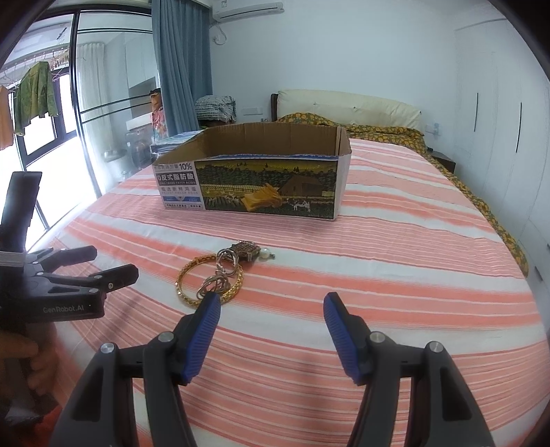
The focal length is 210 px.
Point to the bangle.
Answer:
(209, 279)

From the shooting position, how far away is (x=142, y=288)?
18.5 centimetres

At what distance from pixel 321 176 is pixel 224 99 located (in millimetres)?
2564

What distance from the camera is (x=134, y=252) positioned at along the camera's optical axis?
234mm

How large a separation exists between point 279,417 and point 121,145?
11.163 ft

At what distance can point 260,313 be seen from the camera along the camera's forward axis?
0.536ft

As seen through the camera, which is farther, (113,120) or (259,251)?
(113,120)

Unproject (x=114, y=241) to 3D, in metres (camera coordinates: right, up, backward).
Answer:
(-0.244, -0.023, -0.256)

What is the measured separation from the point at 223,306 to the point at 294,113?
238.1 centimetres

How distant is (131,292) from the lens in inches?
7.01

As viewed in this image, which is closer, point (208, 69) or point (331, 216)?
point (331, 216)

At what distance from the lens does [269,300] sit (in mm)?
174

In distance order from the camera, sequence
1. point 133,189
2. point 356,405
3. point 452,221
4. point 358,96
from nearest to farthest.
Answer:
point 356,405 < point 452,221 < point 133,189 < point 358,96

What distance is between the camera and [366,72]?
179.6 cm

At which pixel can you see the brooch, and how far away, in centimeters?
(245, 250), 21.3 centimeters

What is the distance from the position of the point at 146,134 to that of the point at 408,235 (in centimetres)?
277.6

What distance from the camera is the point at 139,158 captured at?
86.25 inches

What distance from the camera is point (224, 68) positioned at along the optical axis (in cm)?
213.8

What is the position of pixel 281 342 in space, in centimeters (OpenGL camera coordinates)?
(0.5, -8.8, -14.0)
